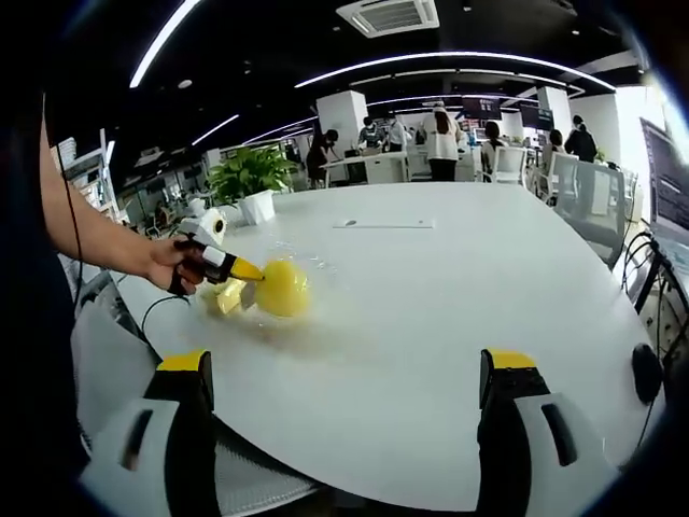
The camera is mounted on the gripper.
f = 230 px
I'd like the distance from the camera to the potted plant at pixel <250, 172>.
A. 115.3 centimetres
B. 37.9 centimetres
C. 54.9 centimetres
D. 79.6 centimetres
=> D
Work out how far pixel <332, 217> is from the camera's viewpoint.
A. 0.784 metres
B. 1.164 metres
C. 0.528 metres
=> A
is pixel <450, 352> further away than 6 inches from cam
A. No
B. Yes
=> B
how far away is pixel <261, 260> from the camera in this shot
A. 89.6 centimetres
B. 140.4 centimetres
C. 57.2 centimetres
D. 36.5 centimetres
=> C
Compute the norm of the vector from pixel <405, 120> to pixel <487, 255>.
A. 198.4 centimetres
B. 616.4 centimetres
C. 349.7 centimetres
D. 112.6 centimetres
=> B
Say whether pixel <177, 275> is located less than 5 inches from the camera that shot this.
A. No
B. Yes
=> A
